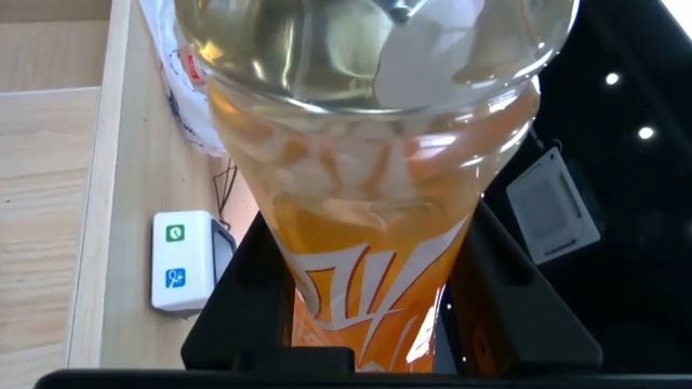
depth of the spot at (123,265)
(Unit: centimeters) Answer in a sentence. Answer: Looking through the camera, the spot at (123,265) is about 29.5 cm away.
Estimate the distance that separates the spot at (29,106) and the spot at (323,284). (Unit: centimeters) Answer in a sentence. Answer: The Euclidean distance from the spot at (29,106) to the spot at (323,284) measures 38.8 cm.
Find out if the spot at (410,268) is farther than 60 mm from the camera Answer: yes
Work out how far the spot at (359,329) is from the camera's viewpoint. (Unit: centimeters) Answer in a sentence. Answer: The camera is separated from the spot at (359,329) by 9.5 cm.
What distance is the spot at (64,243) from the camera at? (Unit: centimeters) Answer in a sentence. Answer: Relative to the camera, the spot at (64,243) sits at a depth of 27.1 cm.
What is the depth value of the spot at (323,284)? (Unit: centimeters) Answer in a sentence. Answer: Seen from the camera, the spot at (323,284) lies at a depth of 8.7 cm.
